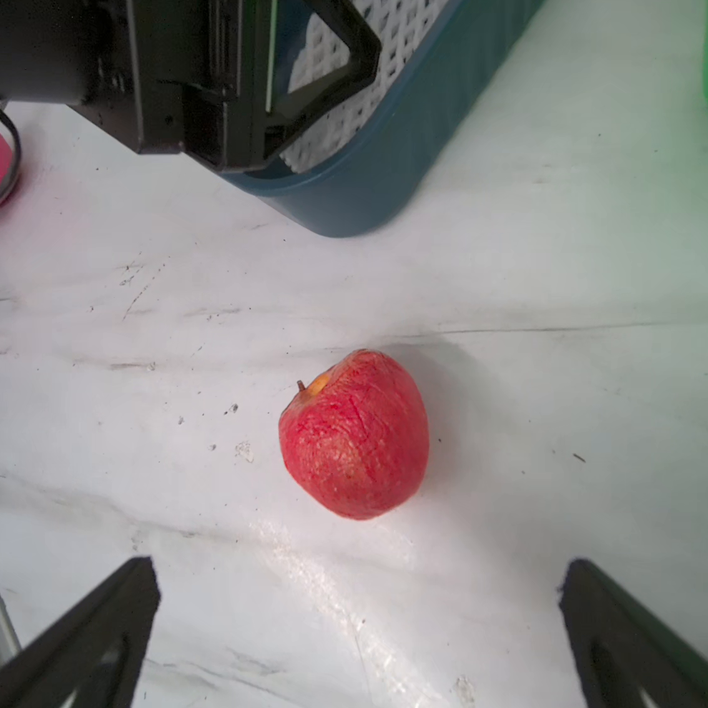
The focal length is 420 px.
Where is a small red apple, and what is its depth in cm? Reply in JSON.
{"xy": [353, 421], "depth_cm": 14.5}
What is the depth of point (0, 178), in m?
0.392
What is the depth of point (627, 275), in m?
0.171
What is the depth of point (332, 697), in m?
0.177
